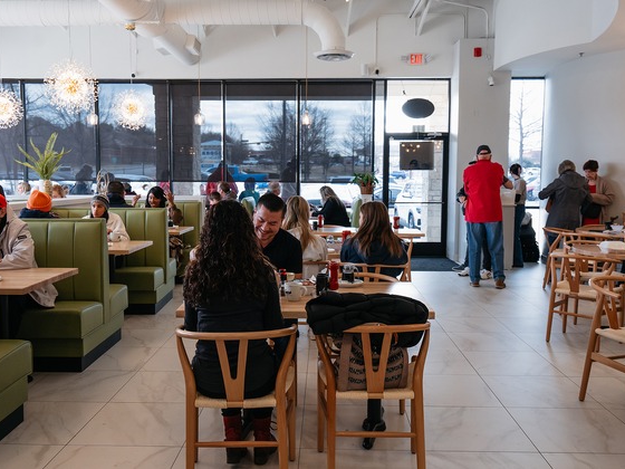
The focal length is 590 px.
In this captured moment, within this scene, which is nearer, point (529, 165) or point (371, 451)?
point (371, 451)

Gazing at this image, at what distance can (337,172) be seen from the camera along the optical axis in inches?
422

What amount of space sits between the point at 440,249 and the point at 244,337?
888cm

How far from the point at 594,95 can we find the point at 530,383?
6.30m

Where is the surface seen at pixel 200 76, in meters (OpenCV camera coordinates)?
(-1.98, -2.78, 10.38)

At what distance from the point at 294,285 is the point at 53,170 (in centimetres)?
490

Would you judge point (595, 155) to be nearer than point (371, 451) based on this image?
No

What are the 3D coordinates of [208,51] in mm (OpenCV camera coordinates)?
(-1829, -3198, 10330)

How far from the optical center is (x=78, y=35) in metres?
10.3

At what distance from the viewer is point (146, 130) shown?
10.6 m

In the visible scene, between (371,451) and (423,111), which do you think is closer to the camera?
(371,451)

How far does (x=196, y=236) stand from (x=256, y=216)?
495cm

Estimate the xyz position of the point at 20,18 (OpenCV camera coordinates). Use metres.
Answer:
(-4.22, -3.12, 8.50)

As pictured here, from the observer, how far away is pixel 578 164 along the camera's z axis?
9.35 meters

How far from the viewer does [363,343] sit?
253cm

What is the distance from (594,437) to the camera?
10.7 feet

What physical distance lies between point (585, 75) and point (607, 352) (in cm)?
571

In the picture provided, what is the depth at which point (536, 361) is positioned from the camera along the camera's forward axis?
462 cm

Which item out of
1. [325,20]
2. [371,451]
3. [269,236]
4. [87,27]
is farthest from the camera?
[87,27]

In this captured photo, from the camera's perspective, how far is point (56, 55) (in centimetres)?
1036

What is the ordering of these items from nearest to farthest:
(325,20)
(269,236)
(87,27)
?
(269,236) → (325,20) → (87,27)

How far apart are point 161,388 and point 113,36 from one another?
817 centimetres

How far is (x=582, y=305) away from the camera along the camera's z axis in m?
6.66
